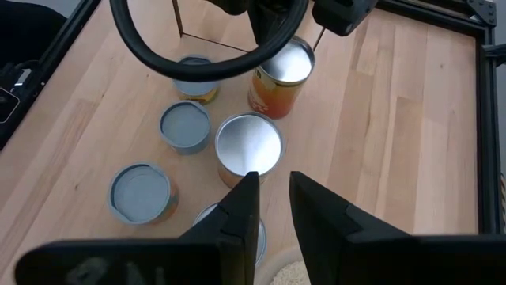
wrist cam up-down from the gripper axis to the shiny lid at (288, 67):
33 mm up
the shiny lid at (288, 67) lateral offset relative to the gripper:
27 mm to the right
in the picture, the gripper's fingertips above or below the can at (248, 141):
below
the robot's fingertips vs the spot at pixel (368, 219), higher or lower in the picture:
higher
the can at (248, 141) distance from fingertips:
147 mm
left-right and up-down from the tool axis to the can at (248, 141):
18 mm to the left, 33 mm down
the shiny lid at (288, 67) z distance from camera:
286 mm
